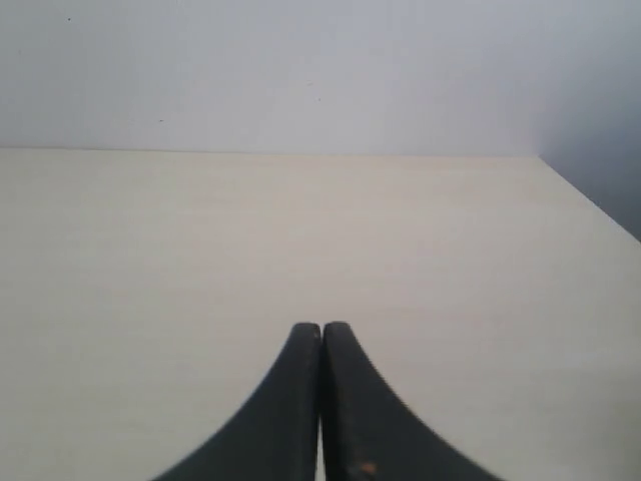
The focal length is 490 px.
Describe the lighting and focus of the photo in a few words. Soft, dim lighting; slightly blurry
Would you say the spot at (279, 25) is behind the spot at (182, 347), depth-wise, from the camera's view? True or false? true
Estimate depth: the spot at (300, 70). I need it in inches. Roughly 25.2 inches.
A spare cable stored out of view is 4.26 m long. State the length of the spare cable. 4.26 m
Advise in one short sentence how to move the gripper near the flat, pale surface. Lower it slowly and stop at light contact to avoid scraping the surface.
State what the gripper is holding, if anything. Nothing visible
